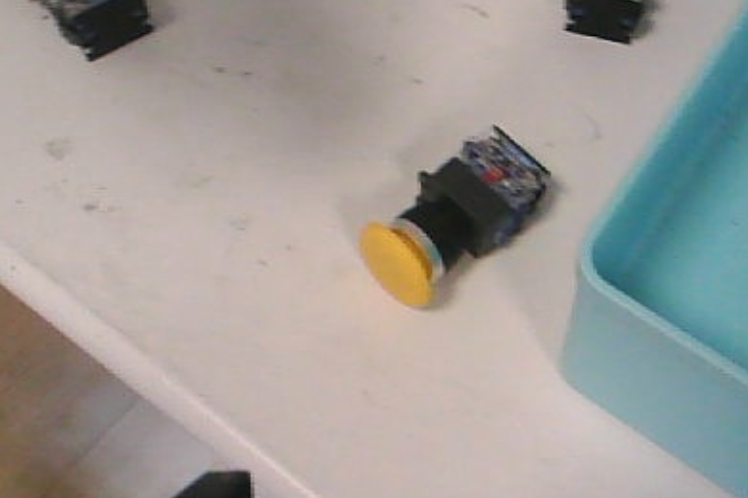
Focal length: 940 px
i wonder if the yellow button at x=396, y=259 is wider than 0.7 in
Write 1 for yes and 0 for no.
1
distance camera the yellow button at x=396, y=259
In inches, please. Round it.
15 in
